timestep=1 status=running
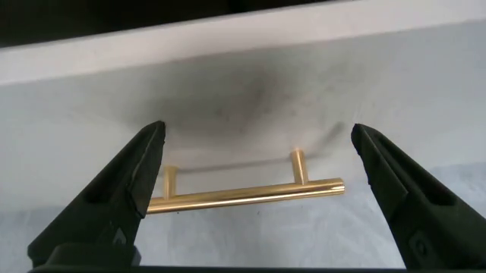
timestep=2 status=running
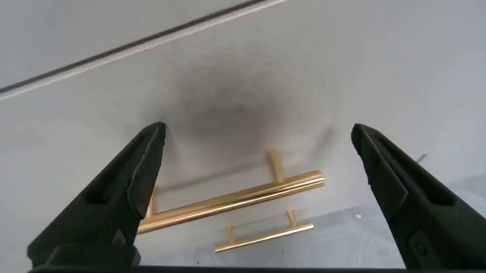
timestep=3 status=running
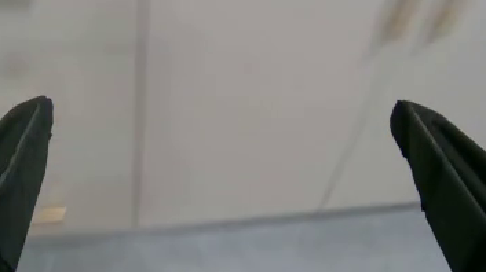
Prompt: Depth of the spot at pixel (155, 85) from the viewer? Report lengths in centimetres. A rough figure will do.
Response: 67

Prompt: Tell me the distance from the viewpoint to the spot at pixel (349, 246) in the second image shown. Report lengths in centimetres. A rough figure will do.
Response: 51

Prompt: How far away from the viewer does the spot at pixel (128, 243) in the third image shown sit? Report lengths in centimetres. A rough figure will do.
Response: 96

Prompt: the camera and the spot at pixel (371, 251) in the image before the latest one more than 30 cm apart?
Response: yes

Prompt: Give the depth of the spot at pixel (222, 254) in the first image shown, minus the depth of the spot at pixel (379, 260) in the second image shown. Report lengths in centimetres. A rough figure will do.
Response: 9

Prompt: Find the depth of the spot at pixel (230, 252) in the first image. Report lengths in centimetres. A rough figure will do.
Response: 58

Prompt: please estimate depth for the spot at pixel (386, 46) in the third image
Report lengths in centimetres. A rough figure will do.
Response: 76

